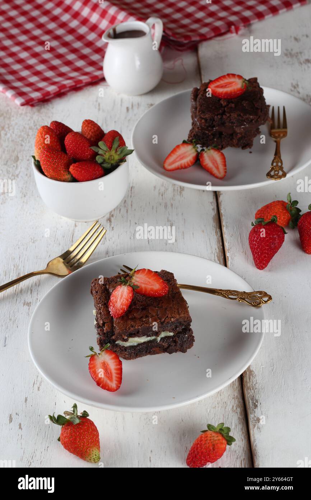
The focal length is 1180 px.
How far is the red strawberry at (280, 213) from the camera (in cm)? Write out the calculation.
Edge pixels: (255, 212), (301, 212)
Real size ≈ 4.2 cm
Size in pixels = 301 − 255 = 46 px
Depth = focal length × real size / size in pixels = 1180 × 4.2 / 46 = 107.7 cm
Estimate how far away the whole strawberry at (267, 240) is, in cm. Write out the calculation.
Edge pixels: (261, 218), (261, 270)
Real size ≈ 4.6 cm
Size in pixels = 270 − 218 = 52 px
Depth = focal length × real size / size in pixels = 1180 × 4.6 / 52 = 104.4 cm
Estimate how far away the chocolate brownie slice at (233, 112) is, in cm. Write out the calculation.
Edge pixels: (190, 112), (268, 112)
Real size ≈ 7.7 cm
Size in pixels = 268 − 190 = 78 px
Depth = focal length × real size / size in pixels = 1180 × 7.7 / 78 = 116.5 cm
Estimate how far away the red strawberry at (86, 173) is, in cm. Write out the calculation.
Edge pixels: (70, 174), (103, 168)
Real size ≈ 3.0 cm
Size in pixels = √((103 − 70)² + (174 − 168)²) = 34 px
Depth = focal length × real size / size in pixels = 1180 × 3.0 / 34 = 104.1 cm
